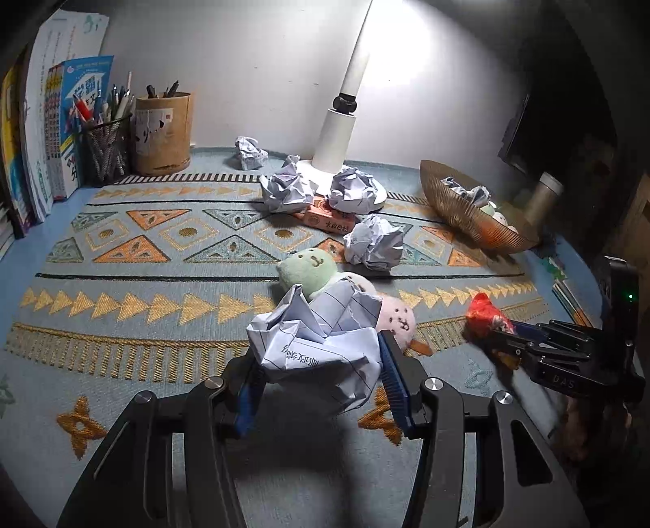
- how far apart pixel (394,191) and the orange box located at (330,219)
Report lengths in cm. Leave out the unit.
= 23.0
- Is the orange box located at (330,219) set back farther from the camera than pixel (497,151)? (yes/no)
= No.
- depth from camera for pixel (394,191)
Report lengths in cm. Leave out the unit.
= 43.7
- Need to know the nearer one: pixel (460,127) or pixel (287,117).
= pixel (287,117)
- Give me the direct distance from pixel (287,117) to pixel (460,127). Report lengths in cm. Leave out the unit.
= 38.5
